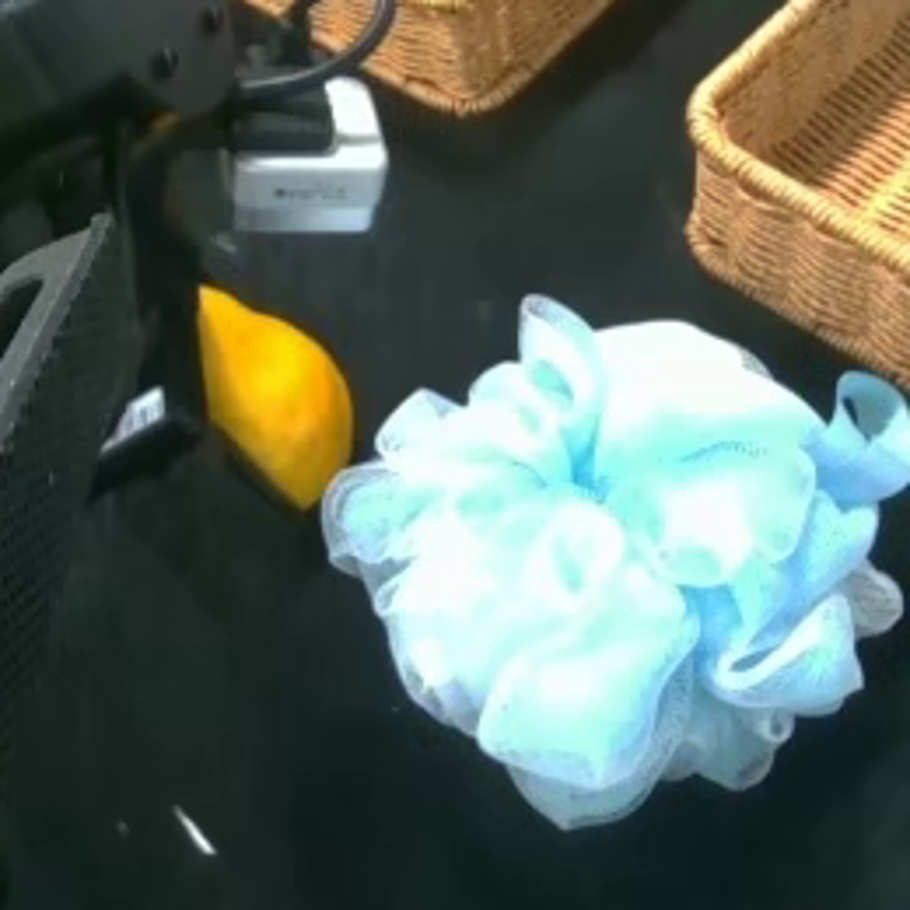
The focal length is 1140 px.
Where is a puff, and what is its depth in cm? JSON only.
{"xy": [621, 561], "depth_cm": 28.0}
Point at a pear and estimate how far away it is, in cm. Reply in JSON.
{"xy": [267, 393], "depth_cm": 37.0}
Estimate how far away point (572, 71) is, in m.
0.511
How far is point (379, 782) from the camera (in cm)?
35.0
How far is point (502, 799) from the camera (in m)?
0.341
